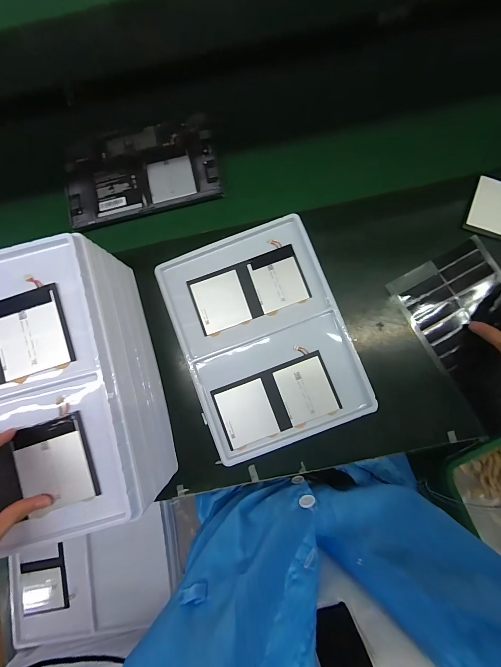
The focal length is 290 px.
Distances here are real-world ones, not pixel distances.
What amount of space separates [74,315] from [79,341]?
0.097 feet

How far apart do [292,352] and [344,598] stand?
0.894 ft

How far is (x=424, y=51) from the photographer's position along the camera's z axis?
48.0 centimetres

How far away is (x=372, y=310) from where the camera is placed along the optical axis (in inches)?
17.41

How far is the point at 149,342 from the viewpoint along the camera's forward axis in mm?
438

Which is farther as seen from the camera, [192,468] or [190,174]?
[190,174]

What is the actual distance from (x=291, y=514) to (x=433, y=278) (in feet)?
1.27

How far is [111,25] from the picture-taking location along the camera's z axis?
55.6 cm

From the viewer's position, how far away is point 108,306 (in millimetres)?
347

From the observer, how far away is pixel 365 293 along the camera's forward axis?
1.465 ft

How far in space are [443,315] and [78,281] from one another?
1.602 feet

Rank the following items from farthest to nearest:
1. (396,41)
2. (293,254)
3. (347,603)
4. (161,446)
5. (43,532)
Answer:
(396,41) > (293,254) > (161,446) > (43,532) > (347,603)

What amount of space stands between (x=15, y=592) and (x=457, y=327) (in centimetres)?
92.4

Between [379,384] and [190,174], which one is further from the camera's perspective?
[190,174]

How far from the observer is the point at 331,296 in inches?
16.88

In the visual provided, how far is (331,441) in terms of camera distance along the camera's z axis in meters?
0.44

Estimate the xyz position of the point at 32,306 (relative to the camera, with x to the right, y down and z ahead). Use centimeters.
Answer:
(-24.4, -3.0, 32.0)

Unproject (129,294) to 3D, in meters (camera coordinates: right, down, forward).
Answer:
(-0.180, -0.058, 0.424)

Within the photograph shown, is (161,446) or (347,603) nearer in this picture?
(347,603)

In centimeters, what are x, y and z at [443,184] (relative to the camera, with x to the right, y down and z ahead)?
(30.4, -23.5, 45.0)

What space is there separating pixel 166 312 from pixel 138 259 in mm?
98

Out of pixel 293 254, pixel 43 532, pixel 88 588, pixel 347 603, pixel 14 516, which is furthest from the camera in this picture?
pixel 88 588

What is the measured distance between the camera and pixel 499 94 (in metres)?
0.44
